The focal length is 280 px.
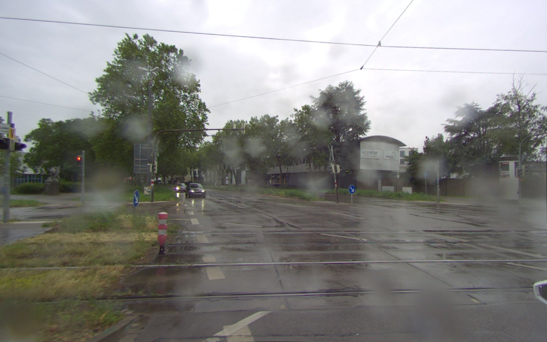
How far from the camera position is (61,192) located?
3253 cm

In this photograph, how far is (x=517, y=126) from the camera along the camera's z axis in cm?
3138

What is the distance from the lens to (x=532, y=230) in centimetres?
906

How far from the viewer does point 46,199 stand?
18.9 m

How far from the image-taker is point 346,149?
151ft

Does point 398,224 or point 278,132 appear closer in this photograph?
point 398,224

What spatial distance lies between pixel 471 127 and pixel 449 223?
2315 inches

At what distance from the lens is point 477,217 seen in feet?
39.7

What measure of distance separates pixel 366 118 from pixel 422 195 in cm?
2428

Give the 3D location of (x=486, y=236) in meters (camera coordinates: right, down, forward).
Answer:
(5.90, 1.71, 7.86)

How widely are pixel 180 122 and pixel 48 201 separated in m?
16.6

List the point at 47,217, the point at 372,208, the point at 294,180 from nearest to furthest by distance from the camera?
the point at 47,217
the point at 372,208
the point at 294,180

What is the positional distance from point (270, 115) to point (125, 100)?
24.5 metres

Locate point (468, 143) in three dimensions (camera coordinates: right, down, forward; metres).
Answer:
(38.55, -5.63, 56.15)

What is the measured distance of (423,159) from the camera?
121ft

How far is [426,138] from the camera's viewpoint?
37369 mm

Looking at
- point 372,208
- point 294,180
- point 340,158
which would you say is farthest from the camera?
point 294,180

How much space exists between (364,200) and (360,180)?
2950 cm

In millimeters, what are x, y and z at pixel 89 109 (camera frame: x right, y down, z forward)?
(-22303, -7396, 33693)

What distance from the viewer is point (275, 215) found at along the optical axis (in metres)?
11.8

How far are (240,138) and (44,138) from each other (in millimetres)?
35337

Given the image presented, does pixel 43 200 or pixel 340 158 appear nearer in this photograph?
pixel 43 200

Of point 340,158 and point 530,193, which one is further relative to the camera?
point 340,158
